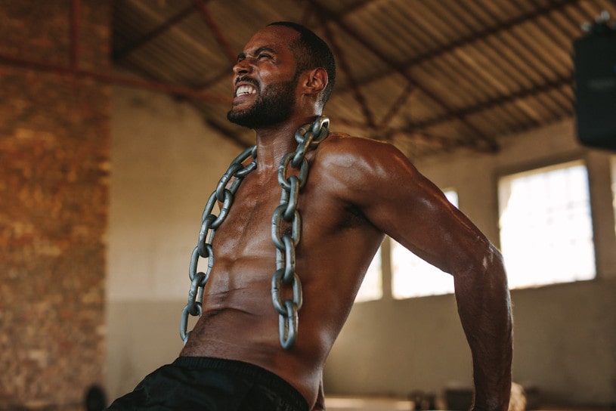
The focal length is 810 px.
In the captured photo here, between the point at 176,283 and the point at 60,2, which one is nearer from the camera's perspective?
the point at 60,2

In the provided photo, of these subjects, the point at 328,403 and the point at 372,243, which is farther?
the point at 328,403

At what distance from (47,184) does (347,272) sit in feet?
24.8

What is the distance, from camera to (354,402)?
39.1 feet

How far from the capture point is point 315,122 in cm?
173

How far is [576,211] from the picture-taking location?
34.9 feet

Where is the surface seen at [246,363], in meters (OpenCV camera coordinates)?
(-0.11, 0.29, 1.49)

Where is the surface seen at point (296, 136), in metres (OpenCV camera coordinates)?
(-0.02, -0.15, 1.74)

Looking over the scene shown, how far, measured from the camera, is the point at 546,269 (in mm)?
11078

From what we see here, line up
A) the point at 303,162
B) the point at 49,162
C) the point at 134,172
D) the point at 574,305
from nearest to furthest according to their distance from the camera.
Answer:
the point at 303,162 < the point at 49,162 < the point at 574,305 < the point at 134,172

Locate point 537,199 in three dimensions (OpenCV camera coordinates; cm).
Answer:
(315, -9, 1120)

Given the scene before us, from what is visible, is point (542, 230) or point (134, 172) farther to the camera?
point (134, 172)

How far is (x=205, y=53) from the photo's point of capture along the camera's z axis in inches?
488

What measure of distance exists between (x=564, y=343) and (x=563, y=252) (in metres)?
1.21

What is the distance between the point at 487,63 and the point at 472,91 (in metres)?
0.76

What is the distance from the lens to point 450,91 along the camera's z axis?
11297 millimetres

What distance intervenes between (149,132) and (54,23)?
15.7 ft

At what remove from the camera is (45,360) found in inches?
330

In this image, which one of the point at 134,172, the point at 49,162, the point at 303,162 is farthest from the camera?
the point at 134,172

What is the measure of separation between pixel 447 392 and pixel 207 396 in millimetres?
8753

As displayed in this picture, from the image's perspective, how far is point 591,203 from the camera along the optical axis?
10453 mm

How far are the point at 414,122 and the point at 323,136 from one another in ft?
35.2

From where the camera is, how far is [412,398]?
38.0 ft
